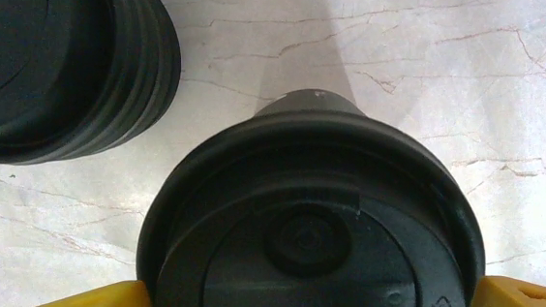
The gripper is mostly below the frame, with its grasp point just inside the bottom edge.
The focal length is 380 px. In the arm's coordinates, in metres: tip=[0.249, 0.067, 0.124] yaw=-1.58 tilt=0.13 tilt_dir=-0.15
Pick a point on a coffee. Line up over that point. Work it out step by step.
Coffee: at (309, 243)
Where the gripper would land: (310, 300)
Offset right in the picture ~ 0.000 m
Offset up in the picture ~ 0.019 m
Picture right, in the arm's axes = (cos(yaw), sin(yaw)) = (cos(-1.58), sin(-1.58)) = (-0.009, -1.000)
Picture up, in the arm's axes = (-sin(yaw), cos(yaw)) = (1.000, -0.009)
Move = offset right * picture right + offset up * picture up = 0.000 * (-0.009, -1.000) + 0.019 * (1.000, -0.009) = (0.019, 0.000) m
Target = tip + move = (0.249, 0.067) + (0.019, 0.000) = (0.268, 0.067) m
Length of the move = sqrt(0.019**2 + 0.000**2) = 0.019 m
Lined up already (within 0.02 m)? 0.019 < 0.02, so yes
